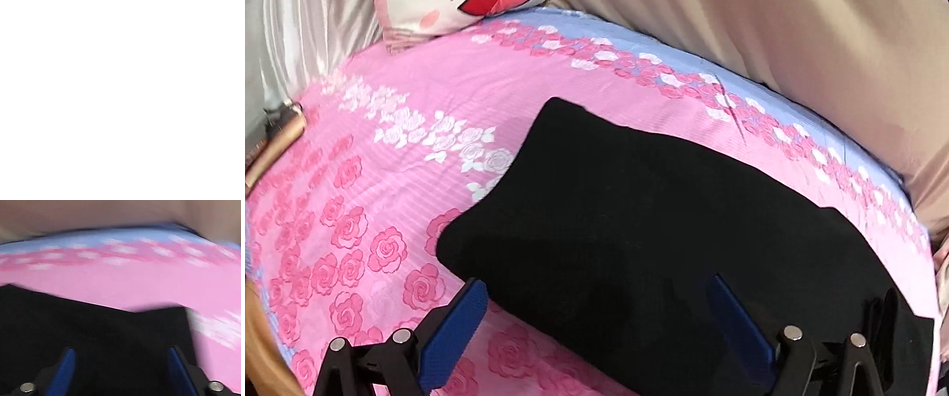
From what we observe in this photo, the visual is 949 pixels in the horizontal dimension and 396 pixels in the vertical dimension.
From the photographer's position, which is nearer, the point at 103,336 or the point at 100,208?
the point at 103,336

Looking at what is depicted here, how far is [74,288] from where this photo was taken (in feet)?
1.07

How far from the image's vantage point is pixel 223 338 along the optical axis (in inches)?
8.87

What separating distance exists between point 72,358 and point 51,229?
0.51m

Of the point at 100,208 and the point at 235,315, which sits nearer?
the point at 235,315

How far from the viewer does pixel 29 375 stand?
181 millimetres

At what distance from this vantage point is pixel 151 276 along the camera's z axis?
348 millimetres

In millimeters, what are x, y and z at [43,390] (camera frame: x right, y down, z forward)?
(-36, 42, 72)

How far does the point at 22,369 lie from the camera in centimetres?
18.7

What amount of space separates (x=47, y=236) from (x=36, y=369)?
0.48 meters

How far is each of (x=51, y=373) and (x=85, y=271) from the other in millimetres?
301

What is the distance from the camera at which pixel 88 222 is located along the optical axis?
19.39 inches

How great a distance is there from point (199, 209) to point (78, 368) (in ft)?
1.58

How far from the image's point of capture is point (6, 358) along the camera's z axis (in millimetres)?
197

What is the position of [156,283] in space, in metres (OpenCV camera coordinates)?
(0.065, -0.026, 0.330)

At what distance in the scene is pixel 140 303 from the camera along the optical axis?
0.29 metres

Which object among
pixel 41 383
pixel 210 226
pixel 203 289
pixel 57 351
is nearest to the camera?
pixel 41 383

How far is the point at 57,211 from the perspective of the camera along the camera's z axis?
0.44 metres

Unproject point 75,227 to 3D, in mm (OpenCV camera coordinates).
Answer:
(-135, -212, 516)

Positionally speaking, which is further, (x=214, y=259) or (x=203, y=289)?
(x=214, y=259)

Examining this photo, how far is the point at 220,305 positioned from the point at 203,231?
29.7 centimetres

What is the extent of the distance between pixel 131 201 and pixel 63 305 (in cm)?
32.2

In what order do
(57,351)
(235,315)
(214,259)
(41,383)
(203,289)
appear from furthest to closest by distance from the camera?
(214,259) > (203,289) > (235,315) > (57,351) > (41,383)
